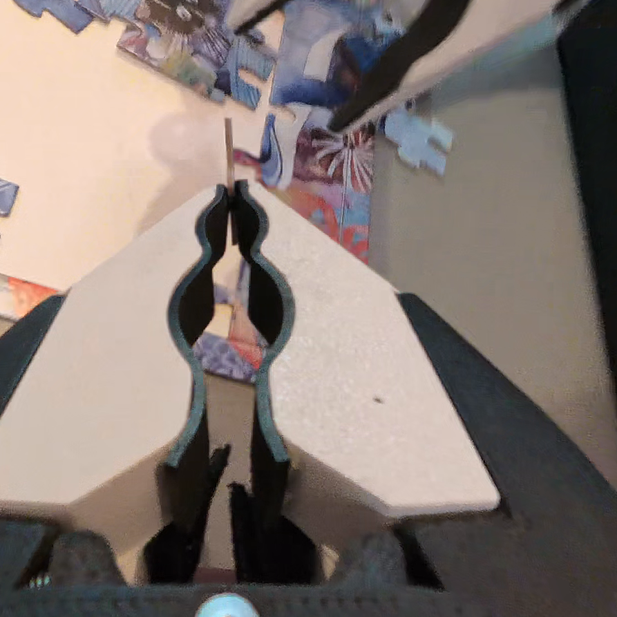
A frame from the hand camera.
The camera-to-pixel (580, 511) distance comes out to 0.071 meters.
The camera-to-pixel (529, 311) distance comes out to 0.321 meters.
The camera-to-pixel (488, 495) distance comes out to 0.071 meters.
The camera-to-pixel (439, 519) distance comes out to 0.068 meters.
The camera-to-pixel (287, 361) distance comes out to 0.084 meters.
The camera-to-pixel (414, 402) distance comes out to 0.080 meters.
